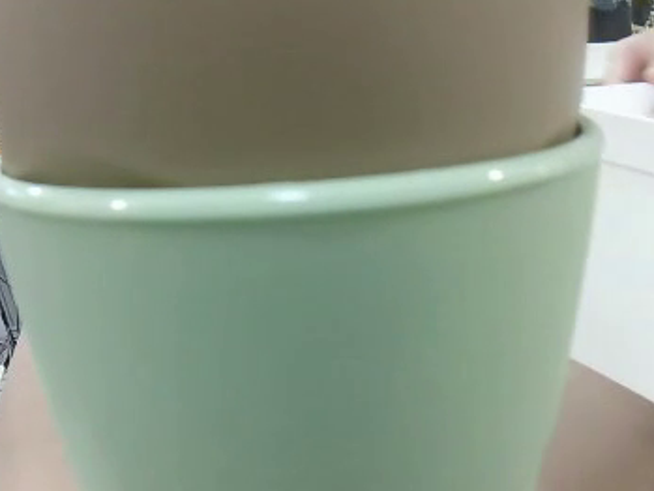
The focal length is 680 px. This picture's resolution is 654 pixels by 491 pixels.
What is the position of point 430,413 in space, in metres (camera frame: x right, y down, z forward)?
(0.010, 0.016, 0.062)

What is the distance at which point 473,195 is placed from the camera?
5.4cm

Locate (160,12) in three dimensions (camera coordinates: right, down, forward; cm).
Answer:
(-1.2, -1.8, 4.9)

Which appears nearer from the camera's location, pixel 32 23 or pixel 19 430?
pixel 32 23

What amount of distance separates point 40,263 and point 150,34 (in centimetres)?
2.4

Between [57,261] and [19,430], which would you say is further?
[19,430]

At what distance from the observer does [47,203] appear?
56 millimetres

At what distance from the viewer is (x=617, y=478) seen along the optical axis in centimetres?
45.1

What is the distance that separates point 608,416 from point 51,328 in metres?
0.54

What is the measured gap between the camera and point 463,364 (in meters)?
0.06

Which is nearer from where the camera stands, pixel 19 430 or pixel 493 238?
pixel 493 238

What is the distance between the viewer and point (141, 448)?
64mm

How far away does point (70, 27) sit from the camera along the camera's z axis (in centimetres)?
5.0

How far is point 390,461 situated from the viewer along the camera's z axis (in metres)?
0.06

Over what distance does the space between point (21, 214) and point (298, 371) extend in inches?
1.15

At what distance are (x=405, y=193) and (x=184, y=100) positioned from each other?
0.062 feet

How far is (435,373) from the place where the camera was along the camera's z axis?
0.06 meters

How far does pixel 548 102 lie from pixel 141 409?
4.7cm

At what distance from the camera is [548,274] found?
0.205ft

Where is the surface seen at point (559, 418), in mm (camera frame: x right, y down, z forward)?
(193, 140, 523)
